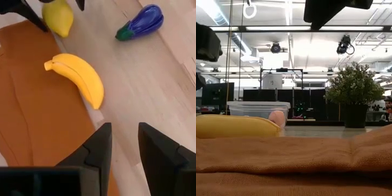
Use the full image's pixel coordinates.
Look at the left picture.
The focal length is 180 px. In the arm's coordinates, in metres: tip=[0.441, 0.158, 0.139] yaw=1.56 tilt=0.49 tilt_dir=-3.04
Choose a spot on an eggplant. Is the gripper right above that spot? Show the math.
Eggplant: at (142, 22)
Where the gripper would land: (124, 125)
Offset right in the image ≈ 0.026 m
Offset up in the image ≈ 0.146 m
Image right, in the arm's axes = (cos(yaw), sin(yaw)) = (cos(1.56), sin(1.56)) = (0.011, 1.000)
Image up, in the arm's axes = (-sin(yaw), cos(yaw)) = (-1.000, 0.011)
Move = offset right · image right + offset up · image up = 0.026 · (0.011, 1.000) + 0.146 · (-1.000, 0.011) = (-0.146, 0.028) m
New position = tip + move = (0.441, 0.158) + (-0.146, 0.028) = (0.295, 0.186) m
Length of the move = √((-0.146)² + 0.028²) = 0.149 m
Lined up (within 0.02 m)? 0.149 ≥ 0.02, so no
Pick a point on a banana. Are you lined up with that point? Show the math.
Banana: at (76, 76)
Where the gripper would land: (124, 125)
Offset right in the image ≈ -0.066 m
Offset up in the image ≈ 0.067 m
Image right, in the arm's axes = (cos(yaw), sin(yaw)) = (cos(1.56), sin(1.56)) = (0.011, 1.000)
Image up, in the arm's axes = (-sin(yaw), cos(yaw)) = (-1.000, 0.011)
Move = offset right · image right + offset up · image up = -0.066 · (0.011, 1.000) + 0.067 · (-1.000, 0.011) = (-0.068, -0.065) m
New position = tip + move = (0.441, 0.158) + (-0.068, -0.065) = (0.373, 0.093) m
Length of the move = √((-0.068)² + (-0.065)²) = 0.094 m
Lined up (within 0.02 m)? 0.094 ≥ 0.02, so no
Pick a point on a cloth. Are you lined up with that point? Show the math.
Cloth: at (25, 114)
Where the gripper would land: (124, 125)
Offset right in the image ≈ -0.145 m
Offset up in the image ≈ 0.015 m
Image right, in the arm's axes = (cos(yaw), sin(yaw)) = (cos(1.56), sin(1.56)) = (0.011, 1.000)
Image up, in the arm's axes = (-sin(yaw), cos(yaw)) = (-1.000, 0.011)
Move = offset right · image right + offset up · image up = -0.145 · (0.011, 1.000) + 0.015 · (-1.000, 0.011) = (-0.017, -0.145) m
New position = tip + move = (0.441, 0.158) + (-0.017, -0.145) = (0.424, 0.013) m
Length of the move = √((-0.017)² + (-0.145)²) = 0.146 m
Lined up (within 0.02 m)? 0.146 ≥ 0.02, so no
